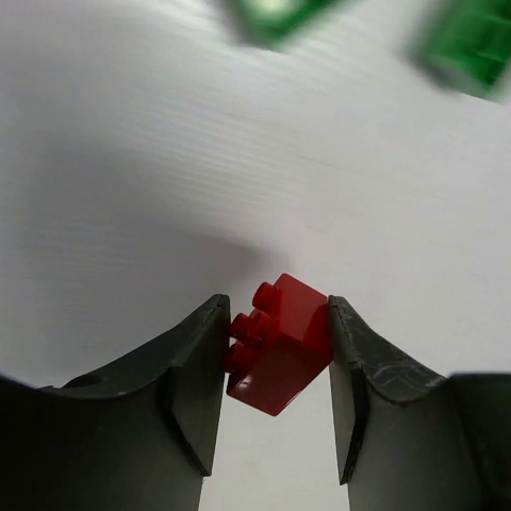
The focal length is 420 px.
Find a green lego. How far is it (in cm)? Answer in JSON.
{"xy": [477, 36], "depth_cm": 15.2}
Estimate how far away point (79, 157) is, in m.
0.14
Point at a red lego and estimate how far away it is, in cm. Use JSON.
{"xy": [281, 350], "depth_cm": 12.8}
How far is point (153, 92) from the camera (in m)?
0.14
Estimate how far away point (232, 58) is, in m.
0.14
